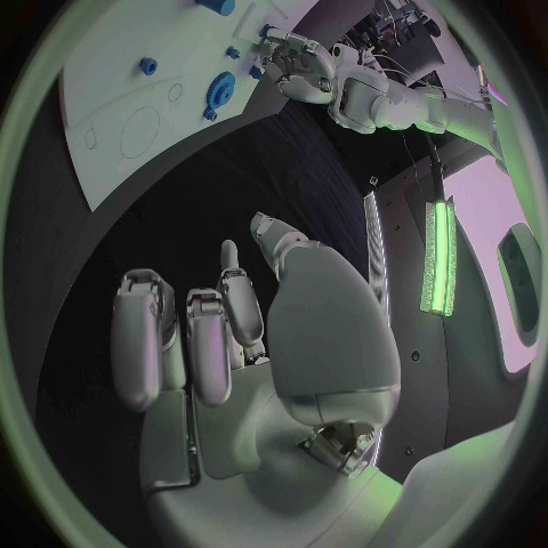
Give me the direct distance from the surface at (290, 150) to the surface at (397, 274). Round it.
Measured point to point, the surface at (290, 150) and the surface at (397, 274) are 1.5 m apart.
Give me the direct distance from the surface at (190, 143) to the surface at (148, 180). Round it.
Measured point to point, the surface at (190, 143) and the surface at (148, 180) are 0.1 m apart.
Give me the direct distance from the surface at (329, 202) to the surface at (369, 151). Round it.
Measured point to point, the surface at (329, 202) and the surface at (369, 151) are 1.7 m apart.
